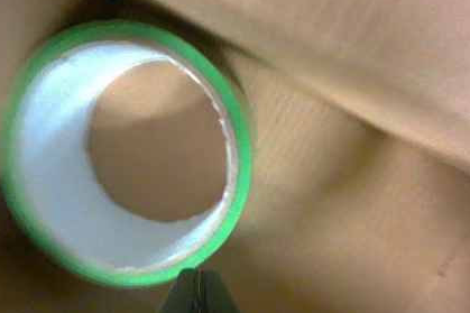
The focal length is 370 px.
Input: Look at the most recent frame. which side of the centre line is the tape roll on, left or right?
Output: left
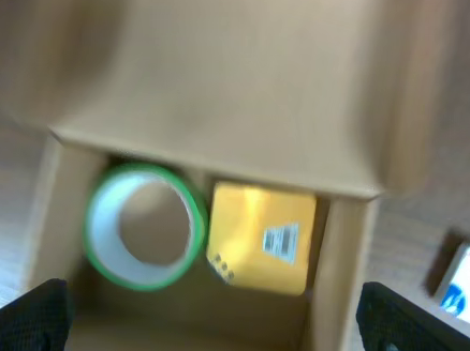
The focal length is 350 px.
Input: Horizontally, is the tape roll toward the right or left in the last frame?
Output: left
